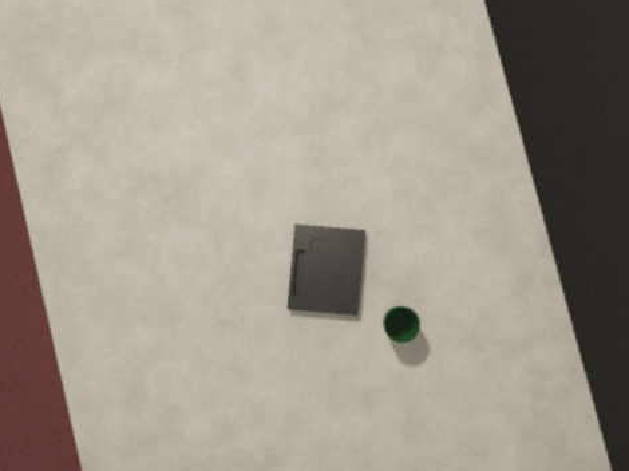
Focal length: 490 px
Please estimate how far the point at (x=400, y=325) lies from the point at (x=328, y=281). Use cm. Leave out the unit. 14.7
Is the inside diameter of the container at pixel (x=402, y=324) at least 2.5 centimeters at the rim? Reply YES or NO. YES
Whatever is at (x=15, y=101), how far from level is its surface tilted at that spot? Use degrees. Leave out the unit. 0
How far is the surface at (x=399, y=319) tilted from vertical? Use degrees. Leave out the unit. 89
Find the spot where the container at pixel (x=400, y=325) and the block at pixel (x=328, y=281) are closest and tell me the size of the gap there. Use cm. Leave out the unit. 4.3
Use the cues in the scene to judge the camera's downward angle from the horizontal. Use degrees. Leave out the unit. 81
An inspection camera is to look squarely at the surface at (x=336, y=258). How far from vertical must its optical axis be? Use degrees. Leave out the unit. 0
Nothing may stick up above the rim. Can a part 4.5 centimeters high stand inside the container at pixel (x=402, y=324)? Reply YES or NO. YES
